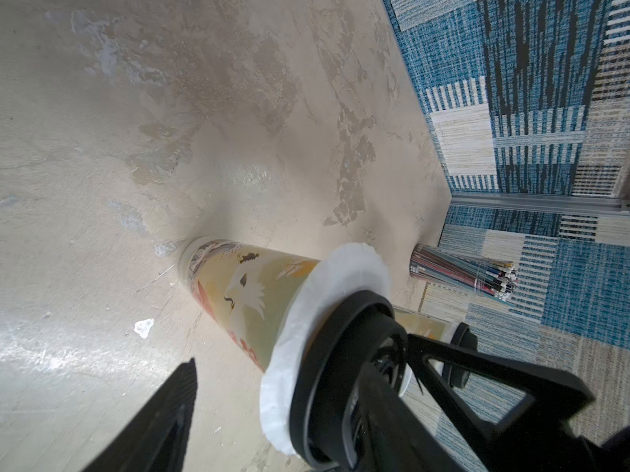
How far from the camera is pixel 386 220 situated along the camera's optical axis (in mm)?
548

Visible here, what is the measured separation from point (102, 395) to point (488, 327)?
872mm

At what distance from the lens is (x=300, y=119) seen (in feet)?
1.077

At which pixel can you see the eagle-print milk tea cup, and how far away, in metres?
[247, 295], 0.155 metres

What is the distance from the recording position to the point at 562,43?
0.457 meters

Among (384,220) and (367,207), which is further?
(384,220)

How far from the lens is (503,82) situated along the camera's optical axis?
536 millimetres

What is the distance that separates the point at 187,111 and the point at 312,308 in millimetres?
202

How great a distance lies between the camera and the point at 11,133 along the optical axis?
0.458 ft

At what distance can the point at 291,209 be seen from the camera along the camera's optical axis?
13.37 inches

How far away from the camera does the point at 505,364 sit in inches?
6.23

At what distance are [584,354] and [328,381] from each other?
832mm

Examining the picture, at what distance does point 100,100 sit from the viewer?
0.172 meters

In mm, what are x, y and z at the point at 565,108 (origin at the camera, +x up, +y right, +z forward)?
(220, 452, 550)

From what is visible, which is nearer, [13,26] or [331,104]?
[13,26]

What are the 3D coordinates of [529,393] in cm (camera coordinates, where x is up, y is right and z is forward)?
(-7.5, 10.8, 15.5)

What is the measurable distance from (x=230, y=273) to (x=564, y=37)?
0.593 meters
